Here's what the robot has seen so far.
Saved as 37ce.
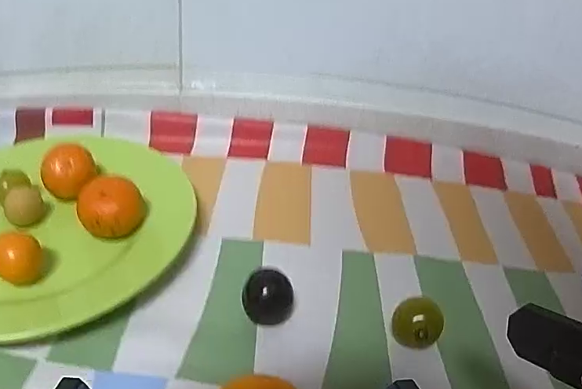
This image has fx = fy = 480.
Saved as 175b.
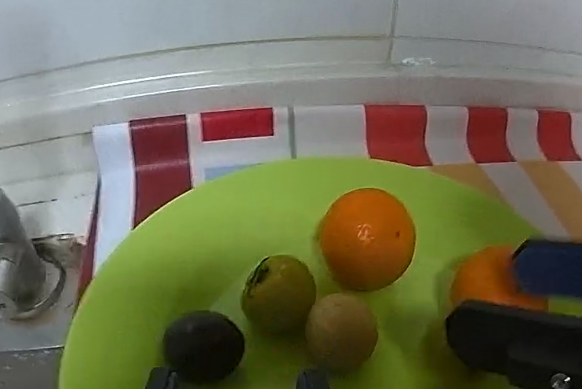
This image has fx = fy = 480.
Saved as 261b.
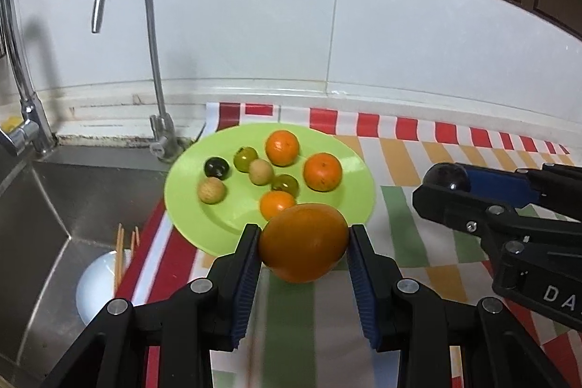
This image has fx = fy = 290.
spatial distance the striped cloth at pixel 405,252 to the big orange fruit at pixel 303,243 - 0.185 metres
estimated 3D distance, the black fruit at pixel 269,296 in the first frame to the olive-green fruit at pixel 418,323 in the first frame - 0.078 metres
